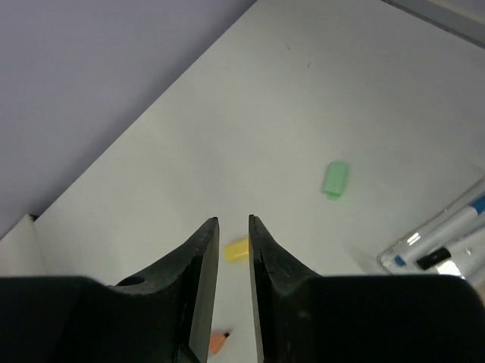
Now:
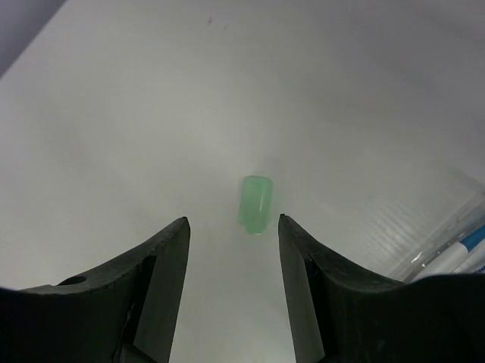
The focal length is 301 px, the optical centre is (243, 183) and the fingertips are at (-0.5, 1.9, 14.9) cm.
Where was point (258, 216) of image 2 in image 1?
[338, 187]
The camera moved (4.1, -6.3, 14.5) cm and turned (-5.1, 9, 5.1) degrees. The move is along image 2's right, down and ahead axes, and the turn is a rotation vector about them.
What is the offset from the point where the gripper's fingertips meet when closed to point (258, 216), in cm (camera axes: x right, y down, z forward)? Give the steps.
Same point in image 1: (338, 187)
Lens distortion: small
With the camera's turn undone = (338, 187) rotated by (5.1, -9, -5.1) degrees = (287, 154)
Shift in y = 154 - 216 = -62 px
Pixels from centre = 154 - 183 = -29 px
Depth = (focal length * move down - pixels from centre * move ahead) / shift = (301 * (-6.3) - (-29) * 14.5) / (-62) = (-1896.3 - (-420.5)) / (-62) = -1475.8 / (-62) = 23.8 cm
Right of the camera = (x - centre x) * depth / focal length = (258 - 243) * 23.8 / 301 = 1.2 cm
Down from the camera = (y - centre y) * depth / focal length = (216 - 183) * 23.8 / 301 = 2.6 cm
From the fingertips = (right, down, depth) - fingertips = (1.2, 2.6, 23.8) - (-0.5, 1.9, 14.9) = (1.7, 0.7, 8.9) cm
Would the fingertips close on that exact spot? no
